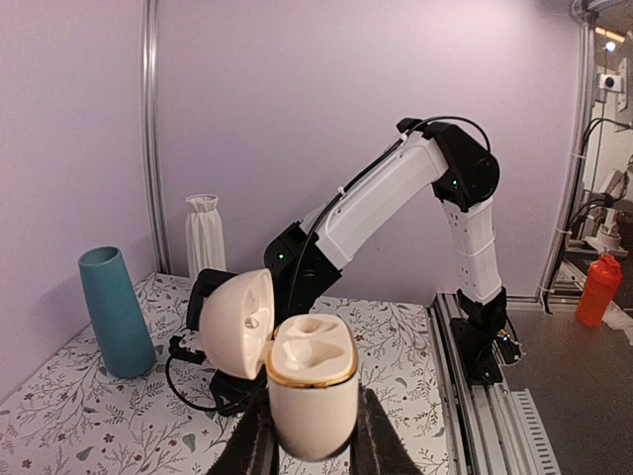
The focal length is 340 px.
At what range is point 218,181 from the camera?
787 millimetres

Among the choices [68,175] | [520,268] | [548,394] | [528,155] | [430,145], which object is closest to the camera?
[430,145]

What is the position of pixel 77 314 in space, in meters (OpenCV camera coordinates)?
(-0.488, 0.168, 0.570)

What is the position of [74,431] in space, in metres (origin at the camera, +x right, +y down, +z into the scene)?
(-0.353, 0.294, 0.353)

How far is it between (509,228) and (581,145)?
0.264 m

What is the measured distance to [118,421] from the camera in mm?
394

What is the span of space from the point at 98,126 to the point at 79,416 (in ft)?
1.835

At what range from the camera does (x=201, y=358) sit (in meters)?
0.409

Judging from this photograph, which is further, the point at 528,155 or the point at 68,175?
the point at 528,155

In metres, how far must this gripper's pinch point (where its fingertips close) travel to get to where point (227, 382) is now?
0.332

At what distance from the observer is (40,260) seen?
0.471 meters

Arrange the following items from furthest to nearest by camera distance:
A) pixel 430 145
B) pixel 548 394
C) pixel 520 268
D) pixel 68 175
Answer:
pixel 520 268 > pixel 68 175 > pixel 548 394 > pixel 430 145

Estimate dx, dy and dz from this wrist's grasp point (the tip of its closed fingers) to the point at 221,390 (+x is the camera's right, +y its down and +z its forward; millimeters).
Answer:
(-116, 146, 289)

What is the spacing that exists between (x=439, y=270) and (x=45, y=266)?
33.31 inches

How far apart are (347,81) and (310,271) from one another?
1.583 feet

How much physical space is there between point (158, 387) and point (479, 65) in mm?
863

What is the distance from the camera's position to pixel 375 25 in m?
0.608

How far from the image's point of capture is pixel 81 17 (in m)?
0.463

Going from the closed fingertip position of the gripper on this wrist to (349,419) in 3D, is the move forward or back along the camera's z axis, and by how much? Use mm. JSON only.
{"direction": "back", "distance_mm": 19}

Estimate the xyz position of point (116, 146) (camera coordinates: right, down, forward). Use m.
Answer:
(-0.448, -0.196, 0.663)

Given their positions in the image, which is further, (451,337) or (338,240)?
(451,337)

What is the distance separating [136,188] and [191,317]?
56.2cm

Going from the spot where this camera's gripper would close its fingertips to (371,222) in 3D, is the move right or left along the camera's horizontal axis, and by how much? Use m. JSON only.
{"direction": "right", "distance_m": 0.063}

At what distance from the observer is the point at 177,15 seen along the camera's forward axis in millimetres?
662

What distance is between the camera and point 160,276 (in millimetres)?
831

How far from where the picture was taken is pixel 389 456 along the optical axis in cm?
6.1

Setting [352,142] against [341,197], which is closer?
[341,197]
